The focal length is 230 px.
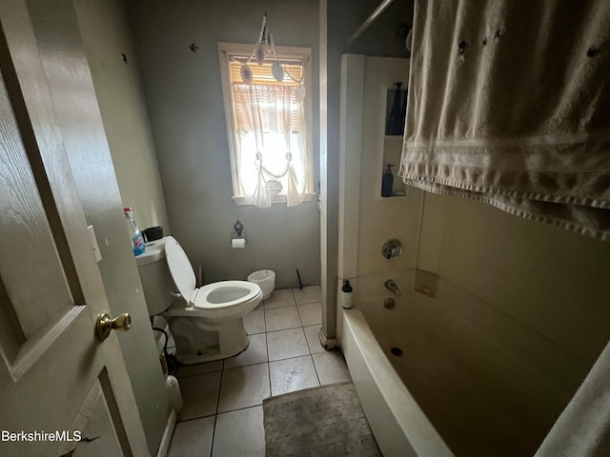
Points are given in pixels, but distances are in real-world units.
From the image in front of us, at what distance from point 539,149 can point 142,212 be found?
196 cm

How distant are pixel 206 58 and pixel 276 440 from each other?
103 inches

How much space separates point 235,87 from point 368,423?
250 centimetres

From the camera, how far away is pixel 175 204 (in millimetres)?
2086

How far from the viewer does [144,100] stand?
1816mm

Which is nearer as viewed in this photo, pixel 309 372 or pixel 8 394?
pixel 8 394

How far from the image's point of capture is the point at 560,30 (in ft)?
1.68

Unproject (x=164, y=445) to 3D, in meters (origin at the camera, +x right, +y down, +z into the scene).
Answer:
(-0.68, 1.05, 1.12)

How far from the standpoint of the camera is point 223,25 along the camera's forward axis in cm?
183

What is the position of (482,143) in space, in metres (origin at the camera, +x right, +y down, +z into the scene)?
(0.53, -0.25, 0.69)

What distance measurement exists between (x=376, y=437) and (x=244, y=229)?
1.80 meters

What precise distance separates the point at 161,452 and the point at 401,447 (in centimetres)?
108

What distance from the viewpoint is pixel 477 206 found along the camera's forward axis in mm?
1322

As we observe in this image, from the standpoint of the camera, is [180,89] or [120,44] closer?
[120,44]

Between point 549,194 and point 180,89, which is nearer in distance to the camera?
point 549,194

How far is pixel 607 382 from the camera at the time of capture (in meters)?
0.35

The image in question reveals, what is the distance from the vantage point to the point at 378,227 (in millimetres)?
1461

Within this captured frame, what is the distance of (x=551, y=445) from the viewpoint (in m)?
0.41

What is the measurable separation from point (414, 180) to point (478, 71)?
16.7 inches

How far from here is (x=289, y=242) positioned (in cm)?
239

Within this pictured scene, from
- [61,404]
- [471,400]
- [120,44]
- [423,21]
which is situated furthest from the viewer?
[120,44]

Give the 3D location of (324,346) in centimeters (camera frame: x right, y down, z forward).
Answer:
(15, 87, 172)

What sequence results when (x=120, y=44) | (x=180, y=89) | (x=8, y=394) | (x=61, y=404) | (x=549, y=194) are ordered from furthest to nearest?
(x=180, y=89) > (x=120, y=44) > (x=549, y=194) > (x=61, y=404) > (x=8, y=394)
